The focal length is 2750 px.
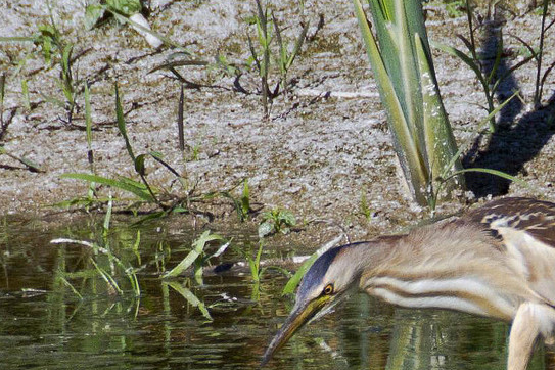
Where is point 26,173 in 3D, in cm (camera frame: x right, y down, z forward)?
(-126, -6, 1373)

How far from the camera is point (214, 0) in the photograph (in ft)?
52.3

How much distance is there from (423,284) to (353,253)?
22 centimetres

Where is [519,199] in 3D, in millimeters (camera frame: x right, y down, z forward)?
(740, 45, 8395)

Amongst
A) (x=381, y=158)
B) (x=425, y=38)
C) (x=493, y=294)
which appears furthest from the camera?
(x=381, y=158)

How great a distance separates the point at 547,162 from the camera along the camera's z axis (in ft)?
41.0

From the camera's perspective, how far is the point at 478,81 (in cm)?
1396

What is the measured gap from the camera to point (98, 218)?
12.7 metres

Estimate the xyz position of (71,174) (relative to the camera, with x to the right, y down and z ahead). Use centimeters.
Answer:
(-87, -5, 1164)

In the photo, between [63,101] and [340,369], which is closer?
[340,369]

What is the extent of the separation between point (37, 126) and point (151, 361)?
6516mm

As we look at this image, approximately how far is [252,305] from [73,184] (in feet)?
13.3

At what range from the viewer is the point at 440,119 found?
11123mm

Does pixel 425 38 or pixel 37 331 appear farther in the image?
pixel 425 38

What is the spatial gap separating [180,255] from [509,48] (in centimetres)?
390

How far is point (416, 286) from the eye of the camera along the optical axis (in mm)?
7716

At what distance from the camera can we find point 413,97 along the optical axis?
1096 centimetres

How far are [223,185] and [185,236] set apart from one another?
3.26ft

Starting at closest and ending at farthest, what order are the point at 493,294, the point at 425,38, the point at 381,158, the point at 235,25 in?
1. the point at 493,294
2. the point at 425,38
3. the point at 381,158
4. the point at 235,25

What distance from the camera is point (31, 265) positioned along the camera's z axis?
11080 mm

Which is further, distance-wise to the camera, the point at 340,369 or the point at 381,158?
the point at 381,158

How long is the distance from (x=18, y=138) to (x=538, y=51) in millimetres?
2726

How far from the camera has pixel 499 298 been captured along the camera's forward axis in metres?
7.55
